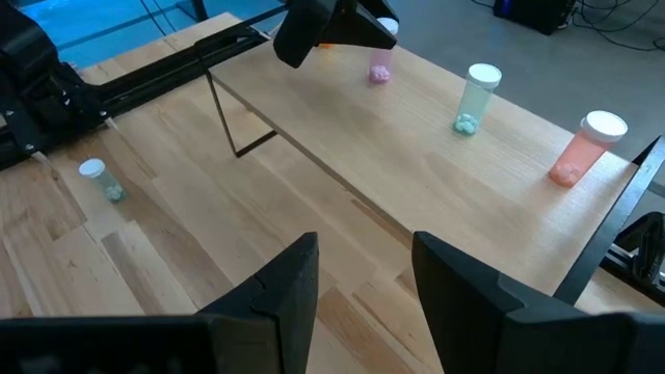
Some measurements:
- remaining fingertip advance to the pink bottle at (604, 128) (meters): 0.142
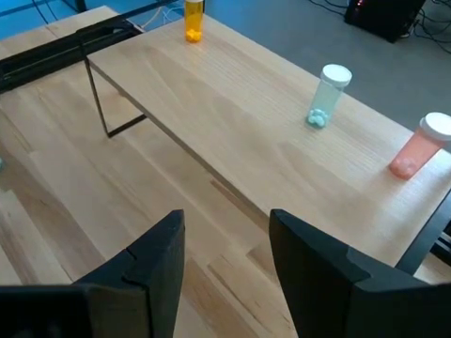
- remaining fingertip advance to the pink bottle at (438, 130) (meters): 0.141
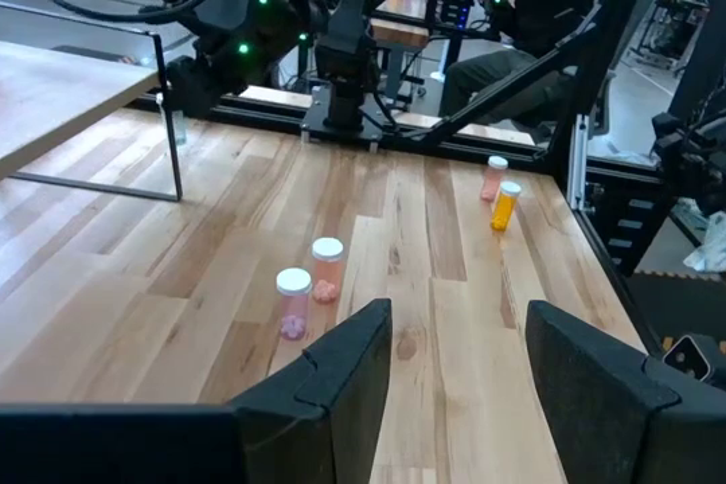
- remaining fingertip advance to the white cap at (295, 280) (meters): 0.218
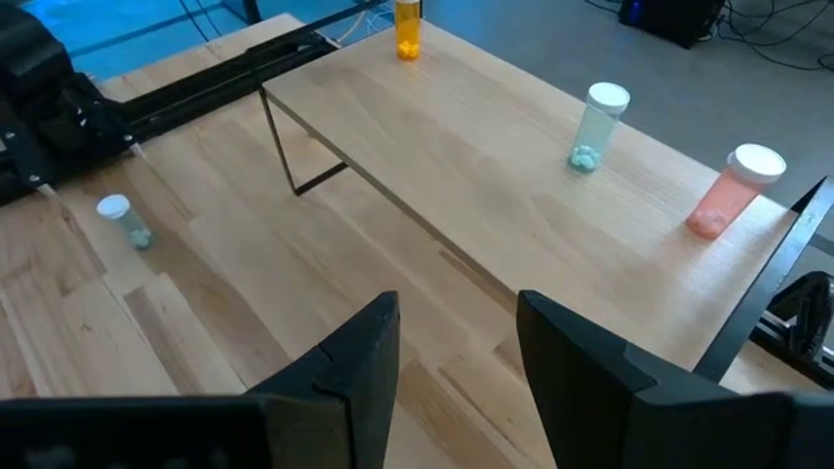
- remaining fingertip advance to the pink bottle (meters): 0.141
